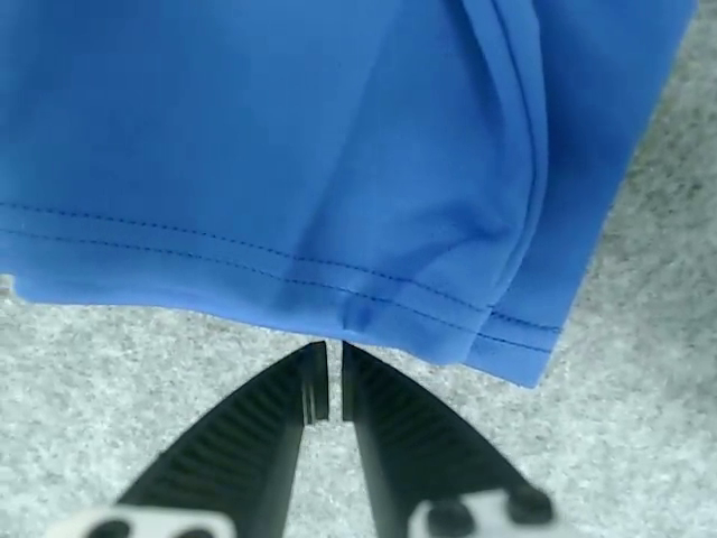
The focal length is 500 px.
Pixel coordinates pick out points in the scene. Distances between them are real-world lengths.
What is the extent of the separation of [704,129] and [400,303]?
9.5 cm

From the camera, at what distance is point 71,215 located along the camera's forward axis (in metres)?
0.12

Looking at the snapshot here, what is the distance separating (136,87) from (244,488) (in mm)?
91

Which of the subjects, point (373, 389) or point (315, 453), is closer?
point (373, 389)

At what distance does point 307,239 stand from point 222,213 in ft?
0.07

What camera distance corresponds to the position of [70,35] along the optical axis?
0.11 metres

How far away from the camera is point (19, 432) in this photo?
165 mm

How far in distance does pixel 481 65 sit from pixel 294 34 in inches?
1.69

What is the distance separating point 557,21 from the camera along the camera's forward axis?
0.11 metres

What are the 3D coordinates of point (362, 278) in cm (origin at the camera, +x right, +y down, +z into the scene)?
(0.1, 0.2, 13.7)

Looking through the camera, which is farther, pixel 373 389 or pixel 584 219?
pixel 584 219

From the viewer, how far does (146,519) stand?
73 mm

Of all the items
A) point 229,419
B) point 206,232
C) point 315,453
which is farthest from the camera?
point 315,453

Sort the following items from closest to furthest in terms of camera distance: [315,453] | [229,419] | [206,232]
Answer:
[229,419] → [206,232] → [315,453]

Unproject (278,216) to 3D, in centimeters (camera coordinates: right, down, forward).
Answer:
(-2.0, -1.4, 13.1)

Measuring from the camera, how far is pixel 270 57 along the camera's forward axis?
118mm

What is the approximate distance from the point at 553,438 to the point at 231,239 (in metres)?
0.13

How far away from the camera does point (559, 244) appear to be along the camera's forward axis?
0.442 feet

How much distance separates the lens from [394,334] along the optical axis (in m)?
0.14

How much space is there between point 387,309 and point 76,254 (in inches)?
3.09

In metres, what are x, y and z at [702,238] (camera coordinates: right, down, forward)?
(0.102, -0.009, 0.150)

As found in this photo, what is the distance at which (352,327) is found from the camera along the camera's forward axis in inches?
5.60
